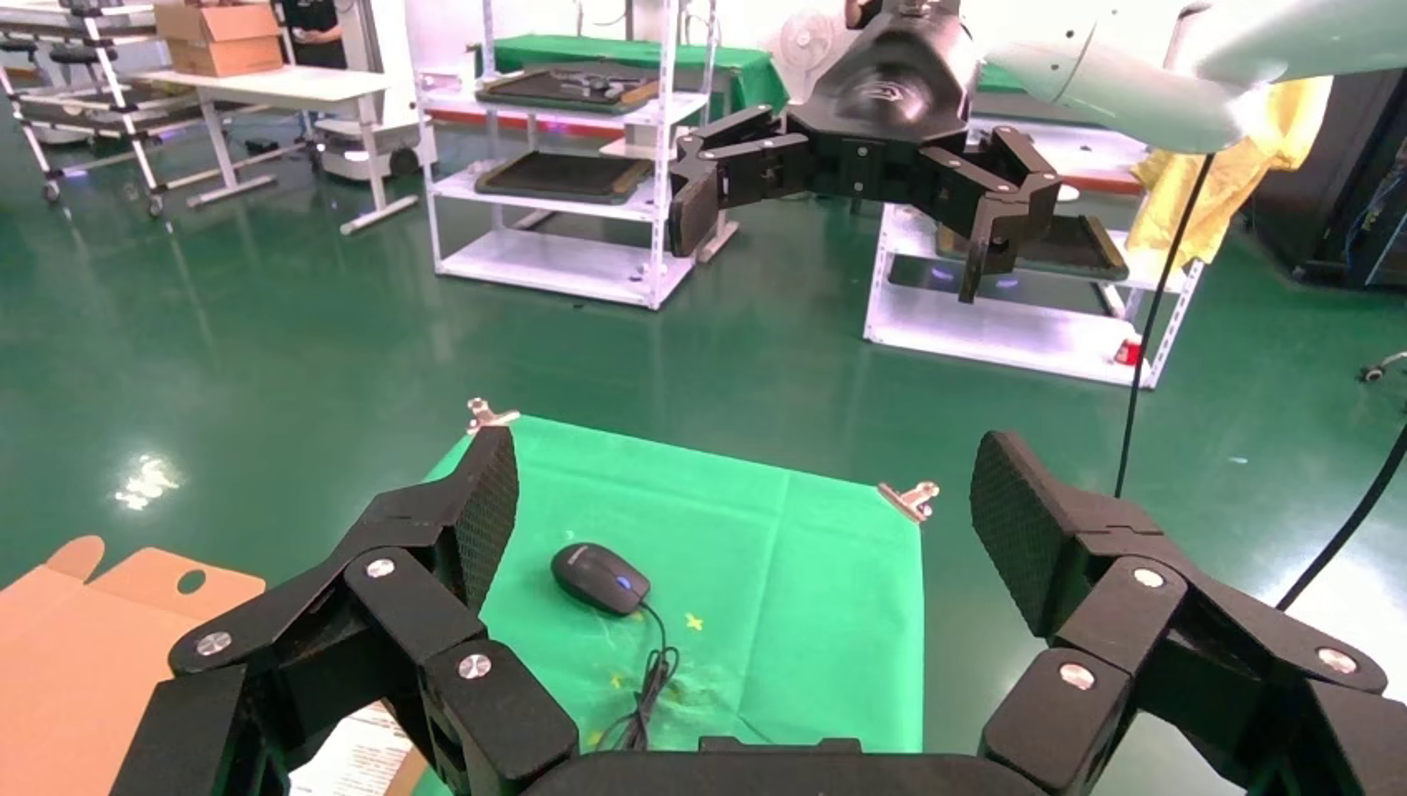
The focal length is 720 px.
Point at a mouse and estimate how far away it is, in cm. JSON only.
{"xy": [593, 572], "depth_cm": 66.9}
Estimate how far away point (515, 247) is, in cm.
300.8
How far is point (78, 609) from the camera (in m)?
0.61
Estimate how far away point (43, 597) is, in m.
0.61
